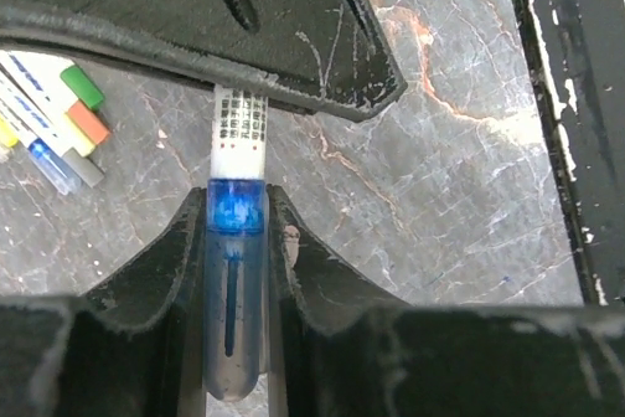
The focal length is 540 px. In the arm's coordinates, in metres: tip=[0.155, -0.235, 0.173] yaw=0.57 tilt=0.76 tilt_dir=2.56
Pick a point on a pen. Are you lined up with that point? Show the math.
Pen: pixel (234, 240)
Going straight down, the gripper lands at: (346, 108)
Gap right in the image ≈ 0.015 m, ignoring height (the point only appears left of the landing spot because of the viewpoint)
Gap up in the image ≈ 0.006 m, ignoring height (the point only appears below the landing spot because of the viewpoint)
Image right, in the arm's axes = (cos(yaw), sin(yaw)) = (cos(0.57), sin(0.57)) = (0.842, 0.540)
Image up, in the arm's axes = (-sin(yaw), cos(yaw)) = (-0.540, 0.842)
Move = gap right × image right + gap up × image up = 0.015 × (0.842, 0.540) + 0.006 × (-0.540, 0.842) = (0.009, 0.013) m
Goal = tip + move = (0.155, -0.235) + (0.009, 0.013) = (0.164, -0.222) m
Distance to move = √(0.009² + 0.013²) = 0.016 m
Lined up (within 0.02 m)? 0.016 < 0.02, so yes
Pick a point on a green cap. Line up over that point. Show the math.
Green cap: pixel (73, 78)
Going straight down, the gripper lands at: (346, 108)
Gap right in the image ≈ -0.171 m
Gap up in the image ≈ 0.012 m
Image right, in the arm's axes = (cos(yaw), sin(yaw)) = (cos(0.57), sin(0.57)) = (0.842, 0.540)
Image up, in the arm's axes = (-sin(yaw), cos(yaw)) = (-0.540, 0.842)
Move = gap right × image right + gap up × image up = -0.171 × (0.842, 0.540) + 0.012 × (-0.540, 0.842) = (-0.150, -0.082) m
Goal = tip + move = (0.155, -0.235) + (-0.150, -0.082) = (0.005, -0.317) m
Distance to move = √((-0.150)² + (-0.082)²) = 0.171 m
Lined up to begin with (within 0.02 m)? 0.171 ≥ 0.02, so no
